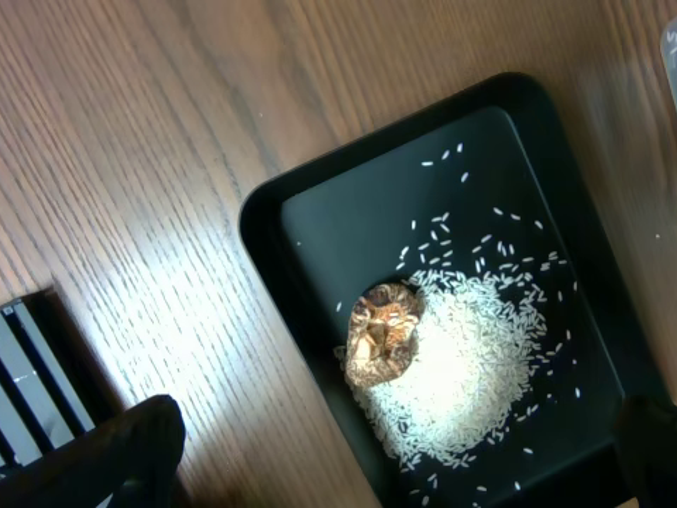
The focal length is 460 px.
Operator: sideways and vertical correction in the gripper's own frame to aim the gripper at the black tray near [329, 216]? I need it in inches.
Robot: 1.7 to the left; 1.2 down
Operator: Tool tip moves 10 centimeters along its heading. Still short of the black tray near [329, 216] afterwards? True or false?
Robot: true
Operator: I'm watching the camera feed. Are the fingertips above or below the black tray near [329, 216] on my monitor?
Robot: below
